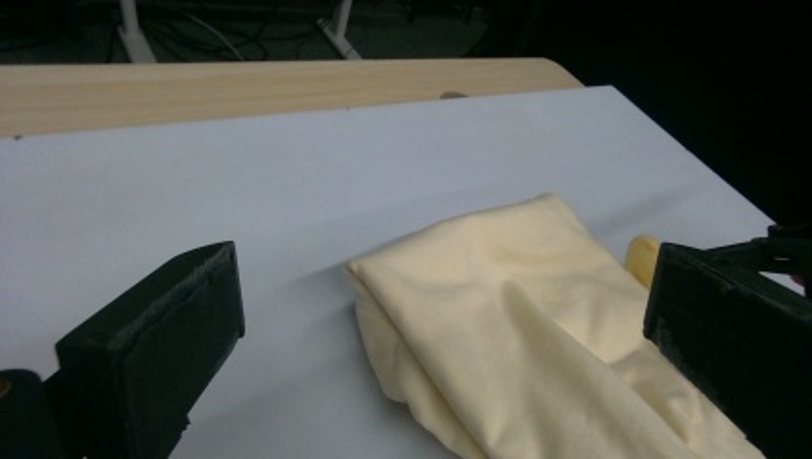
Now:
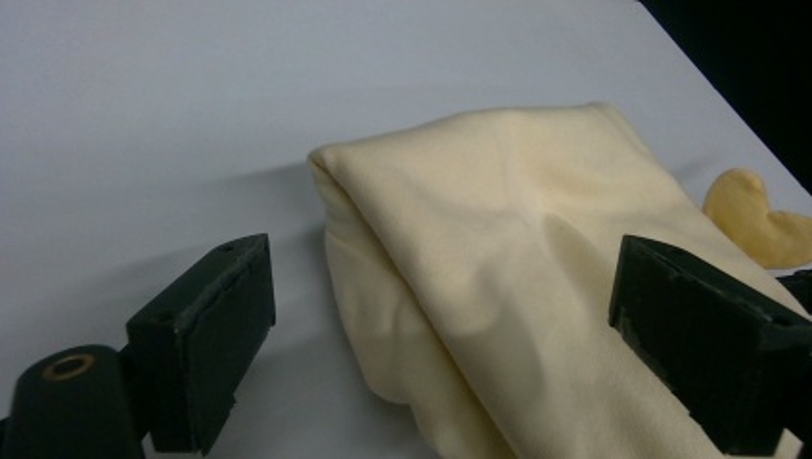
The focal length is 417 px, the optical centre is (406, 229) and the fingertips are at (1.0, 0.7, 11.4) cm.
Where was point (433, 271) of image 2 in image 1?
[413, 324]
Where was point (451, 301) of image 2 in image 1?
[423, 340]
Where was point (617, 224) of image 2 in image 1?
[558, 282]
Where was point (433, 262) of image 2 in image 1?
[413, 319]
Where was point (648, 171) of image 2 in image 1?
[580, 242]
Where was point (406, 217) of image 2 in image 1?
[397, 295]
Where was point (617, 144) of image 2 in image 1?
[555, 225]
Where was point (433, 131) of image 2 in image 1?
[415, 239]
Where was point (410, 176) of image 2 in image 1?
[400, 271]
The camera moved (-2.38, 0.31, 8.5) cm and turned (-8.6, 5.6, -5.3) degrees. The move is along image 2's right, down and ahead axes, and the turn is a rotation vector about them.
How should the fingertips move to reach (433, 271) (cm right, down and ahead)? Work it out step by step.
In image 1: (413, 324)
Lens distortion: small
With the camera's turn undone = (413, 324) rotated by (8.6, -5.6, 5.3) degrees = (367, 259)
Shift in x = 367 - 433 = -66 px
Pixels from centre = 367 - 406 = -39 px
Depth = (focal length * move right - pixels from centre * move ahead) / shift = (417 * (-2.38) - (-39) * 8.5) / (-66) = (-992.46 - (-331.5)) / (-66) = -660.96 / (-66) = 10.0 cm
Right of the camera = (x - centre x) * depth / focal length = (433 - 406) * 10.0 / 417 = 0.6 cm
Down from the camera = (y - centre y) * depth / focal length = (271 - 229) * 10.0 / 417 = 1.0 cm
Offset = (right, down, depth) - fingertips = (0.6, 1.0, 10.0) - (1.0, 0.7, 11.4) = (-0.4, 0.3, -1.4) cm
Between the fingers? yes
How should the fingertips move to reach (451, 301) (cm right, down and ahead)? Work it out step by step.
In image 1: (423, 340)
Lens distortion: small
With the camera's turn undone = (423, 340) rotated by (8.6, -5.6, 5.3) degrees = (375, 274)
Shift in x = 375 - 451 = -76 px
Pixels from centre = 375 - 406 = -31 px
Depth = (focal length * move right - pixels from centre * move ahead) / shift = (417 * (-2.38) - (-31) * 8.5) / (-76) = (-992.46 - (-263.5)) / (-76) = -728.96 / (-76) = 9.6 cm
Right of the camera = (x - centre x) * depth / focal length = (451 - 406) * 9.6 / 417 = 1.0 cm
Down from the camera = (y - centre y) * depth / focal length = (301 - 229) * 9.6 / 417 = 1.7 cm
Offset = (right, down, depth) - fingertips = (1.0, 1.7, 9.6) - (1.0, 0.7, 11.4) = (0.0, 1.0, -1.8) cm
Between the fingers? yes
